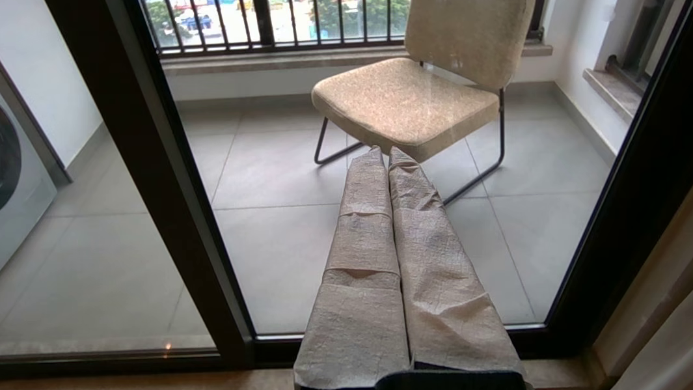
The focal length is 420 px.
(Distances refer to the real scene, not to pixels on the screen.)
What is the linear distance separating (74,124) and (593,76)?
2276 mm

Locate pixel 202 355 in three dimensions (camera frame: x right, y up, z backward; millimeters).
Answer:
(-405, -453, -1211)

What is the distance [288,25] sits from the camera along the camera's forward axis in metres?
2.107

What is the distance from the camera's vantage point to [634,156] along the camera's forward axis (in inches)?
28.78

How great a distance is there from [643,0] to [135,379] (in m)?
2.165

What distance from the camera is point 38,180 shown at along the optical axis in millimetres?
1695

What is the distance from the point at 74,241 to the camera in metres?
1.660

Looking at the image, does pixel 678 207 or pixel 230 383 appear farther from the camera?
pixel 230 383

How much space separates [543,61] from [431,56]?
726mm

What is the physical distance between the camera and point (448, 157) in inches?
71.57

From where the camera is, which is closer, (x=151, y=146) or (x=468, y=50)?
(x=151, y=146)

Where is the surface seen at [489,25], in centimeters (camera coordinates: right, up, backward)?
(49.3, 58.5, -145.8)

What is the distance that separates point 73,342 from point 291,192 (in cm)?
89.0

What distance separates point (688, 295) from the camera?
0.736 metres

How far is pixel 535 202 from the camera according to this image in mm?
1598

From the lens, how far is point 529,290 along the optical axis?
1.352 meters

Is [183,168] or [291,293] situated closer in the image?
[183,168]

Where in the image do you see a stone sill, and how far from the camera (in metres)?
[94,387], 1.222 metres
